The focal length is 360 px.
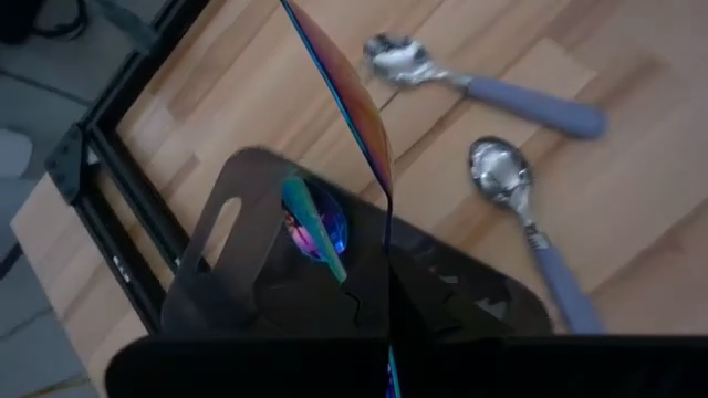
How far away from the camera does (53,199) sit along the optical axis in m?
0.353

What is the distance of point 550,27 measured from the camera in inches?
9.15

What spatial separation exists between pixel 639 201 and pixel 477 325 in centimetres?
21.4

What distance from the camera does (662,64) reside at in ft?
0.698

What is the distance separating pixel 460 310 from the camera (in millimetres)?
66

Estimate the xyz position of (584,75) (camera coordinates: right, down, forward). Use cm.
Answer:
(14.5, -8.0, 22.5)

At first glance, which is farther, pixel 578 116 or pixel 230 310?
pixel 230 310

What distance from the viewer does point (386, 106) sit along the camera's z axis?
261 mm

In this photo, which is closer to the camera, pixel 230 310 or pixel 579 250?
pixel 579 250

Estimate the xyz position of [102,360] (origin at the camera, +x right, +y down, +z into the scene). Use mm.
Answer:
(-233, 146, 325)

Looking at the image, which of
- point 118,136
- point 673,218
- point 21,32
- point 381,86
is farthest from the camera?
point 21,32

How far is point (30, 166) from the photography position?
5.505 feet

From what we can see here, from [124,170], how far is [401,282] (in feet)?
1.093

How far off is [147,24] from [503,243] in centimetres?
35.8

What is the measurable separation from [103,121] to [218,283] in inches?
8.02

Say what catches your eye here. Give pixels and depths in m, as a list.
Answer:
- dark grey tray [232,239]: 0.295 m

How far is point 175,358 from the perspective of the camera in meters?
0.034

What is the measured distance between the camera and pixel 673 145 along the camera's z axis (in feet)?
0.684
